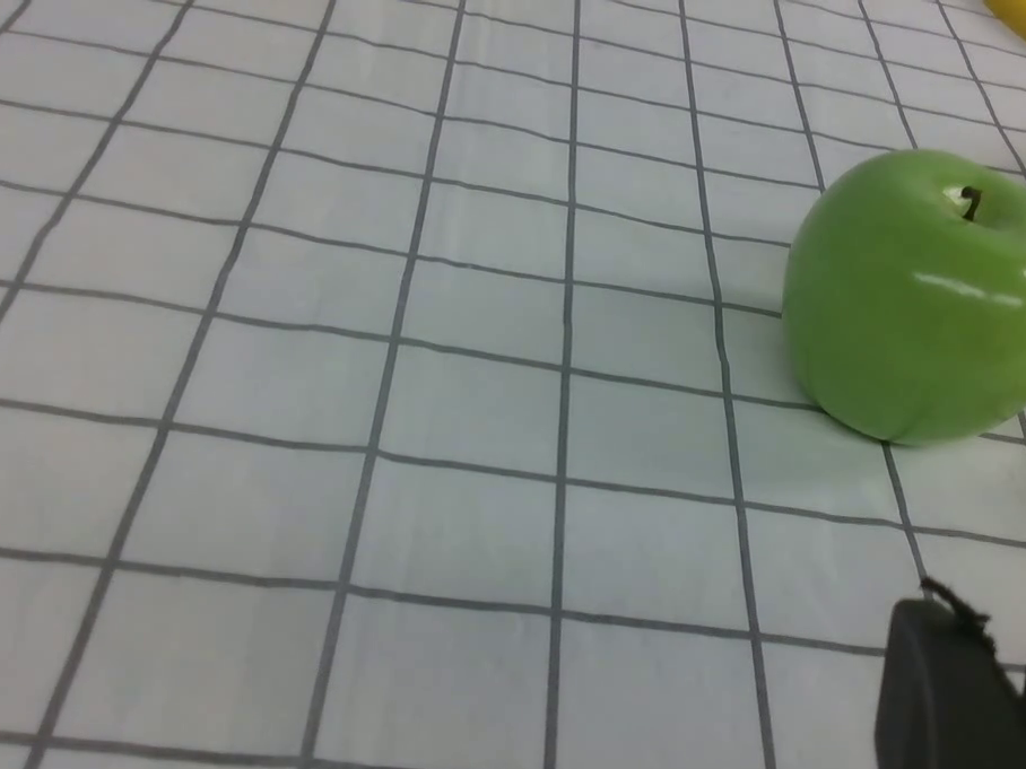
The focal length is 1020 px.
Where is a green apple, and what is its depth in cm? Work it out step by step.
Position in the image: (935, 295)
Endpoints: (876, 437), (983, 166)
Span in pixels = √((983 - 876)² + (437 - 166)²) = 291 px
Physical span ≈ 7.9 cm
Distance from the camera = focal length × physical span / span in pixels = 1020 × 7.9 / 291 = 27.7 cm
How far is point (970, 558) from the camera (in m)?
0.275
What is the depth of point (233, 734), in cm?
19.9
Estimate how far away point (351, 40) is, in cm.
38.1
